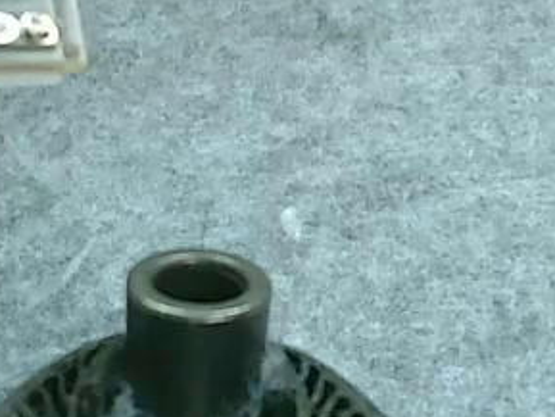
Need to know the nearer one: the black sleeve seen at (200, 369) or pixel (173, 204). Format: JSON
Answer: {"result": "black sleeve seen at (200, 369)"}
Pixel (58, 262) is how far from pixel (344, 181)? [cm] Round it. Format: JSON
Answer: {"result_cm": 7}
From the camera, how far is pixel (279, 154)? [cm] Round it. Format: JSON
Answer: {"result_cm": 22}
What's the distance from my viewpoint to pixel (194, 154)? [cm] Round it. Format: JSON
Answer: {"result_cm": 23}
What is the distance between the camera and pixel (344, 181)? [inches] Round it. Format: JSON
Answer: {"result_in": 9}
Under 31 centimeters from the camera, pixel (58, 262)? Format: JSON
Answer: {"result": true}
